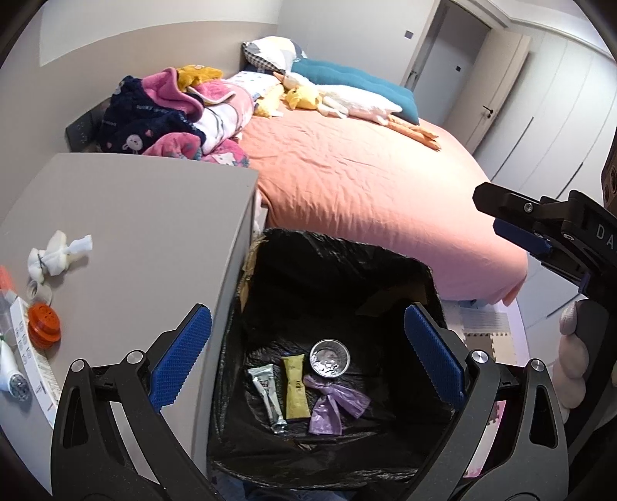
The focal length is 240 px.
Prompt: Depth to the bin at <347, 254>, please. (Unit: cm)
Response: 40.8 cm.

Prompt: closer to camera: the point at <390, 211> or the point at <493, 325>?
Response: The point at <390, 211>.

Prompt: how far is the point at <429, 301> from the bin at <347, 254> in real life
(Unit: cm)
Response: 17.1 cm.

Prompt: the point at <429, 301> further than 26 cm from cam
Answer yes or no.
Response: Yes.

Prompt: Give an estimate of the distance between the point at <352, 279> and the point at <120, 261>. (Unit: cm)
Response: 36.5 cm.

